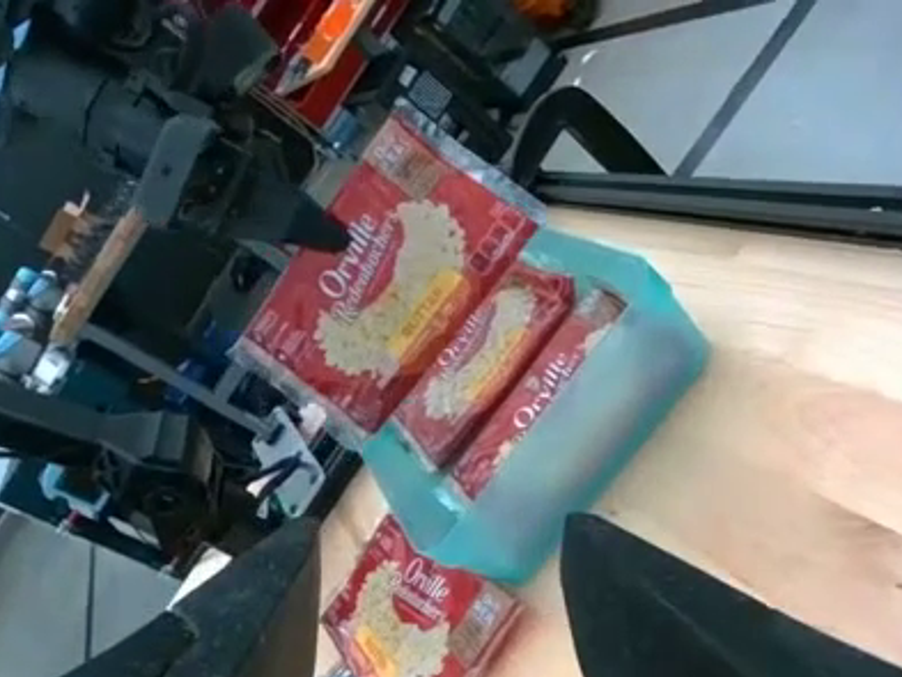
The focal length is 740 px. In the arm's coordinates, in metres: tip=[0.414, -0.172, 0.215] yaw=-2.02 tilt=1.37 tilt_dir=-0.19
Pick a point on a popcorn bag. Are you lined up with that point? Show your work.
Popcorn bag: pixel (508, 329)
Where the gripper would land if it went straight down: below the picture
Error right in the picture ≈ -0.098 m
Error up in the picture ≈ 0.368 m
Picture right, in the arm's axes = (cos(yaw), sin(yaw)) = (cos(-2.02), sin(-2.02)) = (-0.434, -0.901)
Picture up, in the arm's axes = (-sin(yaw), cos(yaw)) = (0.901, -0.434)
Move = error right × picture right + error up × picture up = -0.098 × (-0.434, -0.901) + 0.368 × (0.901, -0.434) = (0.374, -0.071) m
New position = tip + move = (0.414, -0.172) + (0.374, -0.071) = (0.788, -0.243) m
Length of the move = √(0.374² + (-0.071)²) = 0.381 m
Lined up (within 0.02 m)? 0.381 ≥ 0.02, so no
